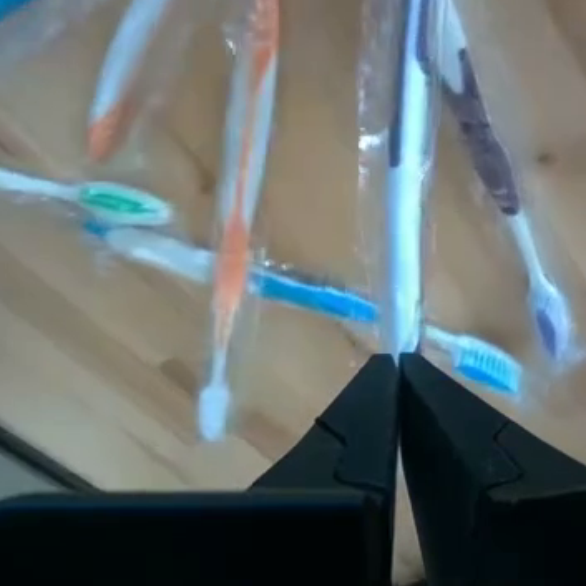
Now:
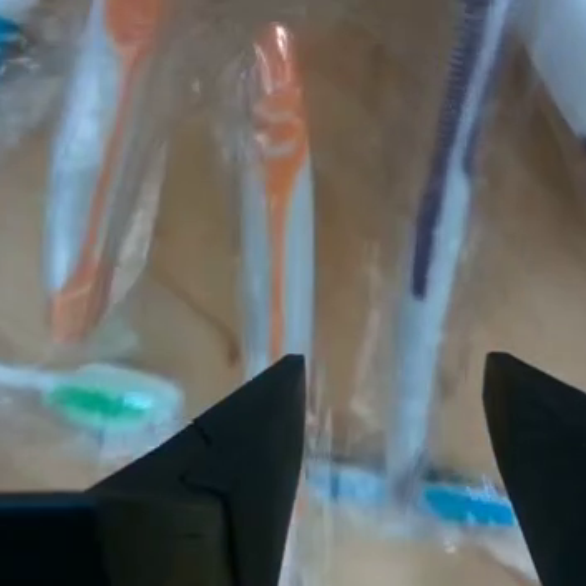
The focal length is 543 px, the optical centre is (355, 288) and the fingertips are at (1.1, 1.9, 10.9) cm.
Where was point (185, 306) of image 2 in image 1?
[178, 148]
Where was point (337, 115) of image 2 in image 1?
[297, 29]
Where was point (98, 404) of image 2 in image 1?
[120, 203]
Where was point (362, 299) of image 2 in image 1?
[297, 155]
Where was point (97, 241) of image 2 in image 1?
[134, 85]
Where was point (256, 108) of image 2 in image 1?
[249, 16]
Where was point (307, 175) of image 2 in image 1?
[274, 65]
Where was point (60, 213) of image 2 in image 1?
[117, 58]
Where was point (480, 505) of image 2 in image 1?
[359, 304]
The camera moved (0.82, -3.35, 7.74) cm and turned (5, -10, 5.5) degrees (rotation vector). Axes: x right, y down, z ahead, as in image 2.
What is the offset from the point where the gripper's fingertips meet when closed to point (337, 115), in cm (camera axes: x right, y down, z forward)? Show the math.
Match in image 1: (297, 29)
Lens distortion: small
With the camera's turn undone = (297, 29) rotated by (-5, 10, -5.5) degrees = (371, 88)
Disparity in x = 371 - 337 = 34 px
Pixels from centre = 371 - 355 = 16 px
Depth = (focal length * move right - pixels from centre * move ahead) / disparity = (543 * 0.82 - 16 * 7.74) / 34 = (445.26 - 123.84) / 34 = 321.42 / 34 = 9.5 cm
Right of the camera = (x - centre x) * depth / focal length = (337 - 355) * 9.5 / 543 = -0.3 cm
Down from the camera = (y - centre y) * depth / focal length = (115 - 288) * 9.5 / 543 = -3.0 cm
Offset = (right, down, depth) - fingertips = (-0.3, -3.0, 9.5) - (1.1, 1.9, 10.9) = (-1.4, -4.9, -1.4) cm
Would the fingertips close on that exact spot? no
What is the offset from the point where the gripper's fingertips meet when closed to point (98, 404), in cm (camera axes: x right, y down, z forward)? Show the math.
Match in image 1: (120, 203)
Lens distortion: small
With the camera's turn undone = (120, 203) rotated by (-5, 10, -5.5) degrees = (223, 271)
Disparity in y = 271 - 404 = -133 px
Pixels from centre = 271 - 288 = -17 px
Depth = (focal length * move down - pixels from centre * move ahead) / disparity = (543 * (-3.35) - (-17) * 7.74) / (-133) = (-1819.05 - (-131.58)) / (-133) = -1687.47 / (-133) = 12.7 cm
Right of the camera = (x - centre x) * depth / focal length = (98 - 355) * 12.7 / 543 = -6.0 cm
Down from the camera = (y - centre y) * depth / focal length = (404 - 288) * 12.7 / 543 = 2.7 cm
Offset = (right, down, depth) - fingertips = (-6.0, 2.7, 12.7) - (1.1, 1.9, 10.9) = (-7.1, 0.8, 1.8) cm
Would the fingertips close on that exact spot? no
